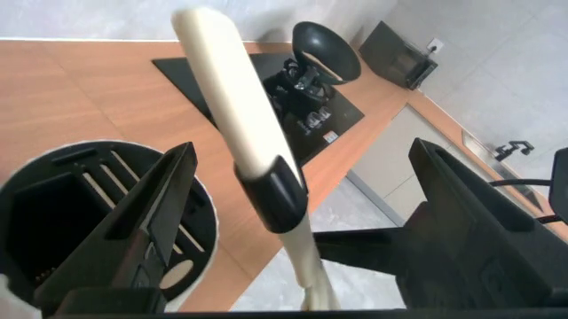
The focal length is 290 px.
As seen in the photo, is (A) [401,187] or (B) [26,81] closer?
(B) [26,81]

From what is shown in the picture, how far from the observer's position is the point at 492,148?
74.36 inches

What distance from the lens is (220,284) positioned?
42.3 centimetres

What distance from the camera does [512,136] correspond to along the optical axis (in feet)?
5.955

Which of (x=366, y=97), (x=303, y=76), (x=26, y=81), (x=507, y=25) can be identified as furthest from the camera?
(x=507, y=25)

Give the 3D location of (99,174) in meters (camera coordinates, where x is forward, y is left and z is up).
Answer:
(0.212, 0.138, -0.009)

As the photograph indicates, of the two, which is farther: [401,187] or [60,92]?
[401,187]

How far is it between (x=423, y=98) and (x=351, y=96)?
3.195 feet

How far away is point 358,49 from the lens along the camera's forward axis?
1.776m

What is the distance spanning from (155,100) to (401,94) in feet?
4.895

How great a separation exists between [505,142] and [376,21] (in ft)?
3.729

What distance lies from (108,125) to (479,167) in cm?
178.6

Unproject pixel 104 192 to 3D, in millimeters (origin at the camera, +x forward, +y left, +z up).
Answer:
(206, 131, -22)

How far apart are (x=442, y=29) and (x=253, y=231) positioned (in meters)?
1.891

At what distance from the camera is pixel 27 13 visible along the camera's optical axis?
0.461 meters

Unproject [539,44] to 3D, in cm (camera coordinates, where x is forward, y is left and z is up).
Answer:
(159.4, -142.0, 65.7)

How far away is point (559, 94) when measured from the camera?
64.10 inches

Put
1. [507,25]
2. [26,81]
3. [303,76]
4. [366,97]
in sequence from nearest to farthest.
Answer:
[26,81] < [303,76] < [366,97] < [507,25]

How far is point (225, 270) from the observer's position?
1.452 feet

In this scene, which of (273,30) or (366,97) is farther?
(366,97)

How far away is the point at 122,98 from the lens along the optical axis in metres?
0.522

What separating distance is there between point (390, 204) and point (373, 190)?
0.514ft

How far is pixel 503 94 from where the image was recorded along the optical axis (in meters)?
1.753
